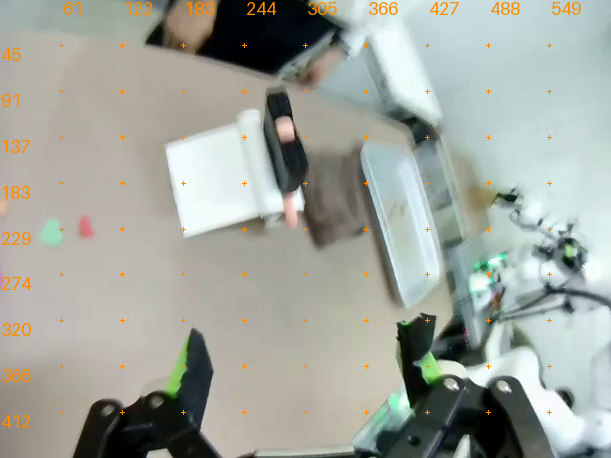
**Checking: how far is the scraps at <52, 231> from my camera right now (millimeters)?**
241 millimetres.

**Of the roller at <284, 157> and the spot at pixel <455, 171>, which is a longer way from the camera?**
The spot at pixel <455, 171>.

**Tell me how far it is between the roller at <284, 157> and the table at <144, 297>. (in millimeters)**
185 millimetres.

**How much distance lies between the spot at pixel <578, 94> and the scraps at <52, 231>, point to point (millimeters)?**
4288 millimetres.

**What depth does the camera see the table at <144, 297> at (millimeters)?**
300 millimetres.

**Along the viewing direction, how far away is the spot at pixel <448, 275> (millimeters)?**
2014 millimetres.

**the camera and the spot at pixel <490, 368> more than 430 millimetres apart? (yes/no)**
Yes.

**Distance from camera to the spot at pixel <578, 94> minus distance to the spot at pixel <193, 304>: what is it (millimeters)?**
2336 millimetres.

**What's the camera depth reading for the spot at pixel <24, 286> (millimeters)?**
211 millimetres.

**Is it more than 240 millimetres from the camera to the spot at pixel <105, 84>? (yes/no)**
Yes.

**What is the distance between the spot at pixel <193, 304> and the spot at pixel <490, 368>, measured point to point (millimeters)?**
830 millimetres.

